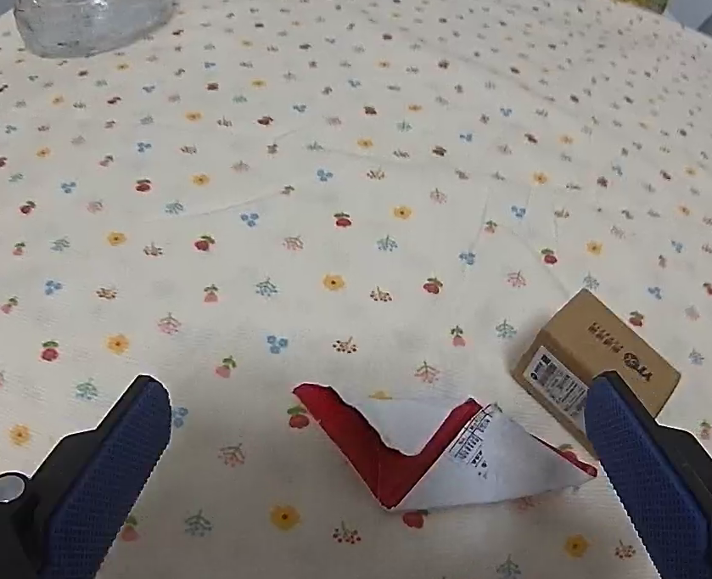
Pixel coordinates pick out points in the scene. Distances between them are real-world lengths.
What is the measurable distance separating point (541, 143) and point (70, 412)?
0.255 metres

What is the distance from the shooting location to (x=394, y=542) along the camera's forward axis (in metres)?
0.137

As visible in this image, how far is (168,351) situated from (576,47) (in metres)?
0.379

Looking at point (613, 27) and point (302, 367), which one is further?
point (613, 27)

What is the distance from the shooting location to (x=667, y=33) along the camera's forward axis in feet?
1.419

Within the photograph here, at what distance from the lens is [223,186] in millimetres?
218

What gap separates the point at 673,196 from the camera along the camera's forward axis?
25.1 cm

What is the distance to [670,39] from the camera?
425 mm

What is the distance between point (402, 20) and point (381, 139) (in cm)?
16.1

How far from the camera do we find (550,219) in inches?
8.91

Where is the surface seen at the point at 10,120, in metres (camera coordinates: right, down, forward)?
(-0.195, -0.088, 0.234)

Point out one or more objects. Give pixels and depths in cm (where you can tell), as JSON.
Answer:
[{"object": "small brown cardboard box", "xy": [598, 369]}, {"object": "torn red-and-white wrapper", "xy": [444, 458], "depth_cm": 14.7}, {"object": "flowered tablecloth", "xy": [376, 165], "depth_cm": 23.6}]

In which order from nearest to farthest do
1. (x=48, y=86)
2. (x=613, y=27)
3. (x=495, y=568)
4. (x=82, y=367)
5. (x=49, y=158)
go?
(x=495, y=568) → (x=82, y=367) → (x=49, y=158) → (x=48, y=86) → (x=613, y=27)

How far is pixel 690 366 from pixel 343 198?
0.165m

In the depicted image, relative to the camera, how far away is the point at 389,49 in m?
0.314

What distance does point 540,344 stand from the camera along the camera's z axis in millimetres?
155

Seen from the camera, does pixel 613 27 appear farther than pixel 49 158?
Yes

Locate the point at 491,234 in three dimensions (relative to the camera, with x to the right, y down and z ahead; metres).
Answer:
(0.058, -0.023, 0.216)
